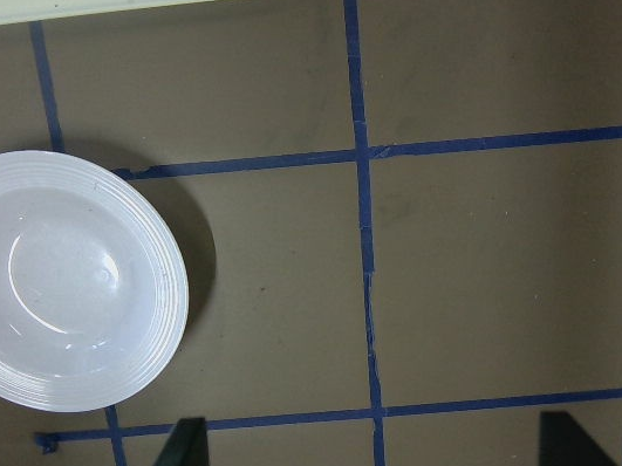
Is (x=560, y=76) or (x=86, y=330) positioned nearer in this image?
(x=560, y=76)

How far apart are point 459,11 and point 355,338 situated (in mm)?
285

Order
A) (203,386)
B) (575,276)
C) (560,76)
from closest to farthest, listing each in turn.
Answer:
(560,76) → (575,276) → (203,386)

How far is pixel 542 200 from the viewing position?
1.477ft

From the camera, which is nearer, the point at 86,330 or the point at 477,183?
the point at 477,183

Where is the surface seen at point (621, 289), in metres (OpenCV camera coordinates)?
(0.272, 0.050, 0.468)

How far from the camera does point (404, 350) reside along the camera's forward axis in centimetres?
48.9

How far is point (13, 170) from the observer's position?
0.42 m

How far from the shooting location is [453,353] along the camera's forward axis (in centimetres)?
48.8

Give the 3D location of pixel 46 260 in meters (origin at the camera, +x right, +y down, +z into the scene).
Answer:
(-0.224, 0.023, 0.469)

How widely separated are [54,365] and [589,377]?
18.79 inches

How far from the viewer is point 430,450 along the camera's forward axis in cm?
51.4

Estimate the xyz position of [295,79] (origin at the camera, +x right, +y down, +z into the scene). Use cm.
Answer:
(-1.2, -12.2, 43.2)

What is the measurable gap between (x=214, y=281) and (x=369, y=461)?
0.750ft

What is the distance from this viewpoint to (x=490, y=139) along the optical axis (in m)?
0.44

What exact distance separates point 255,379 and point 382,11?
33.3cm

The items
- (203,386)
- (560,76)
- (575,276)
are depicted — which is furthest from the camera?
(203,386)

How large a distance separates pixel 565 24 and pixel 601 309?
0.804 feet

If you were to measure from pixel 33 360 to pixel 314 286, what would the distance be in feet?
0.82

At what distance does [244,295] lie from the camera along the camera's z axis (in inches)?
18.89

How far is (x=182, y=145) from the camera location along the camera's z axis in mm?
448

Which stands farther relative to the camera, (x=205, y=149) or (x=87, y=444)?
(x=87, y=444)

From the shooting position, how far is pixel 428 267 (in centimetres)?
46.8
